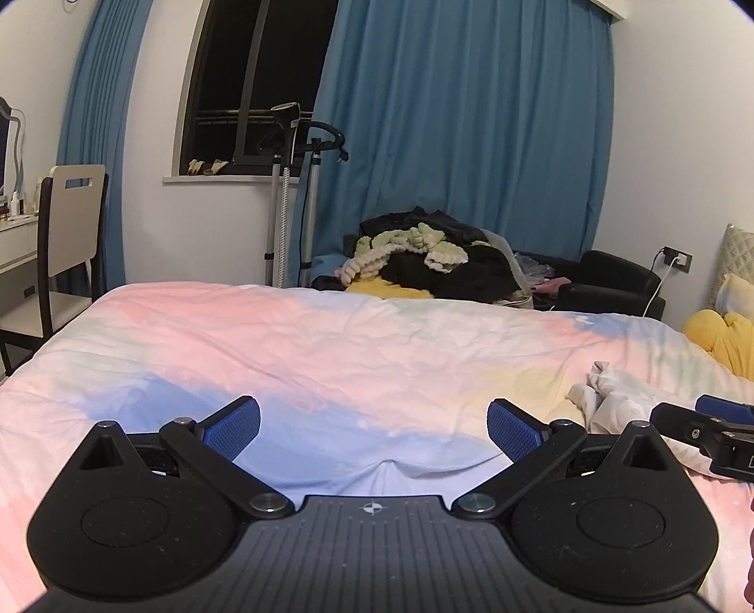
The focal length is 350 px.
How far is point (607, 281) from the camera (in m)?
1.579
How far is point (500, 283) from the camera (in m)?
1.319
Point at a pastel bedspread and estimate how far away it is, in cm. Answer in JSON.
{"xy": [372, 394], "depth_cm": 40.4}
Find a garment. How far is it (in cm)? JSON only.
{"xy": [462, 235], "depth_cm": 143.3}
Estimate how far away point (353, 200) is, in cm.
159.8
